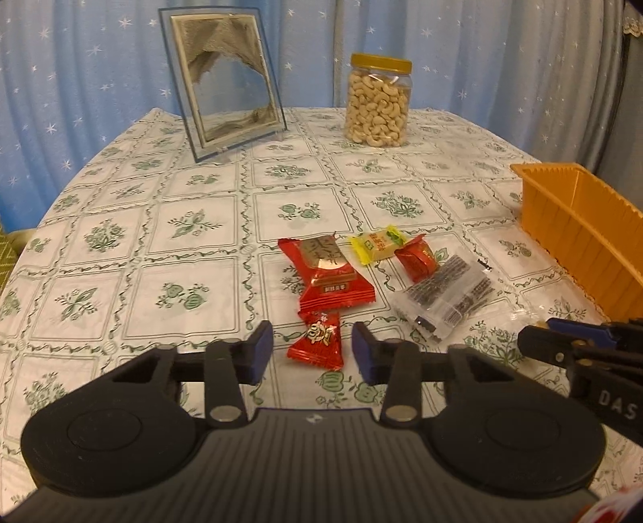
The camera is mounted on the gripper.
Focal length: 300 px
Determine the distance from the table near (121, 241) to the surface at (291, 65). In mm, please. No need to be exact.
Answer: 531
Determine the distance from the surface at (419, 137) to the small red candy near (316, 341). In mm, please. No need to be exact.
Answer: 432
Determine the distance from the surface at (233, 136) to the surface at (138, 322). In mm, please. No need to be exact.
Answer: 285
